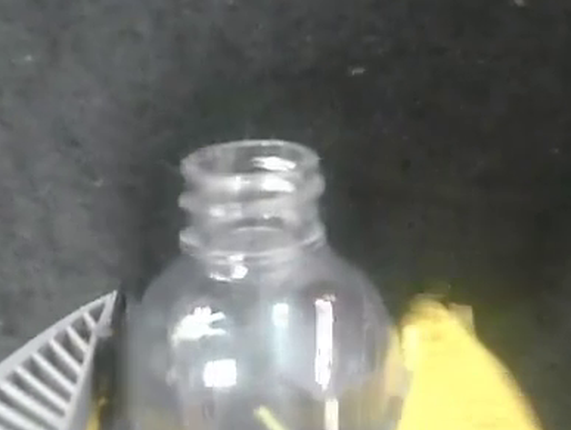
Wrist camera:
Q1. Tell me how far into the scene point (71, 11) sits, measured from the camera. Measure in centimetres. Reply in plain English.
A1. Point (71, 11) appears at a camera distance of 11.2 centimetres.

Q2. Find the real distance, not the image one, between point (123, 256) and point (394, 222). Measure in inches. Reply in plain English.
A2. Between point (123, 256) and point (394, 222), the distance is 2.0 inches.

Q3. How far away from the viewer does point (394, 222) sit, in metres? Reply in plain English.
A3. The camera sees point (394, 222) at a depth of 0.121 metres.

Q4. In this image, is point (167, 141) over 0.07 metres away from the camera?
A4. yes

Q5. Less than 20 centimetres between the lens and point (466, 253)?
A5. yes

